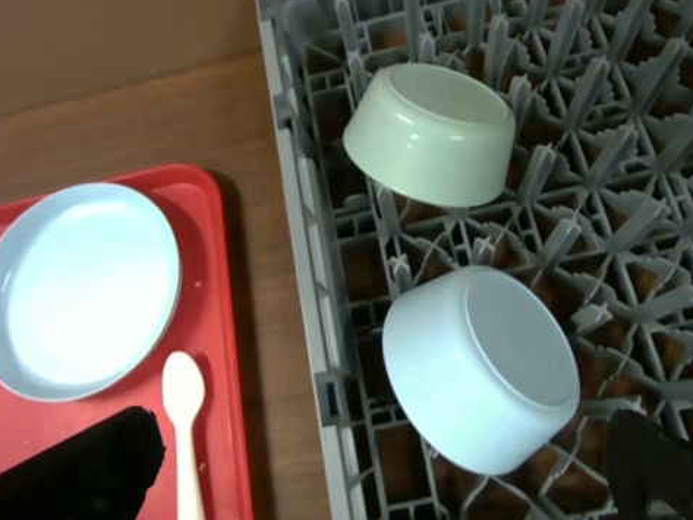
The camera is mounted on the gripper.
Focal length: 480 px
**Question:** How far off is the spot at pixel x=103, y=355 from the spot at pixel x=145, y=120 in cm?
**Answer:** Roughly 22.5 centimeters.

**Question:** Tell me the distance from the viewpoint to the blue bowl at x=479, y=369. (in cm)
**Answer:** Roughly 22.2 centimeters.

